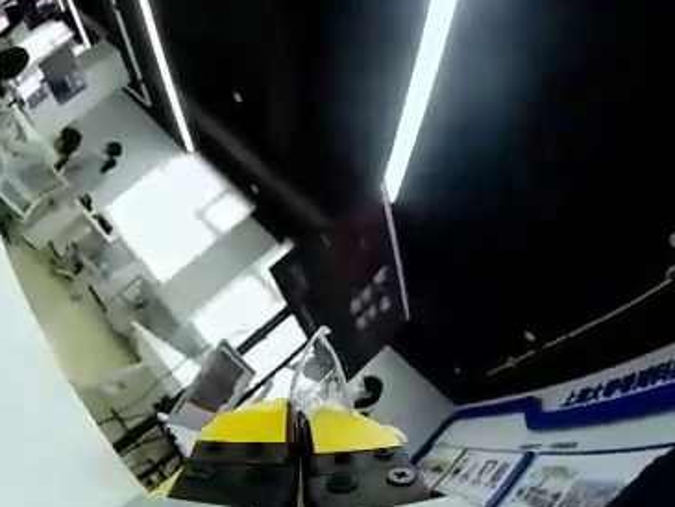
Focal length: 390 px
Depth check: which is nearer the camera, pixel [220, 374] or pixel [37, 237]?
=> pixel [220, 374]
Say how much deeper pixel [113, 145] sits than pixel [39, 483]. Give it in centimetres. A rough figure will do. Don't use digits.
=> two hundred eighty-one centimetres
Along the viewing direction, how far away is pixel [331, 106]? Give it in centimetres. A rough figure will do. Don't use digits.
=> two hundred eighty-eight centimetres
